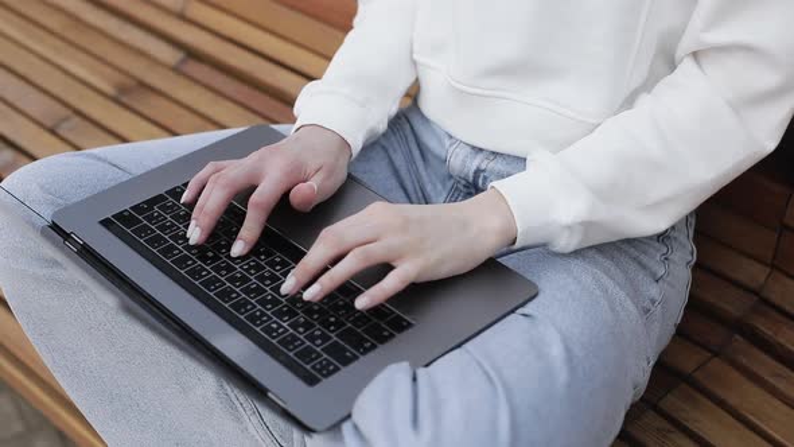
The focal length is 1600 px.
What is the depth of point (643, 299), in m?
1.388
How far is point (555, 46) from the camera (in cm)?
142.1
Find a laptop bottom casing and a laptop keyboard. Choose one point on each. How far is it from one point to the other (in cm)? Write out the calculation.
Laptop bottom casing: pixel (228, 344), depth ~ 127.8 cm
Laptop keyboard: pixel (257, 287), depth ~ 133.5 cm
Offset across the image ~ 4.7 cm
Depth offset = 133.5 - 127.8 = 5.7 cm
Distance = sqrt(offset across the image**2 + depth offset**2) = sqrt(4.7**2 + 5.7**2) = 7.4 cm
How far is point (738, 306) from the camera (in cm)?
159.8
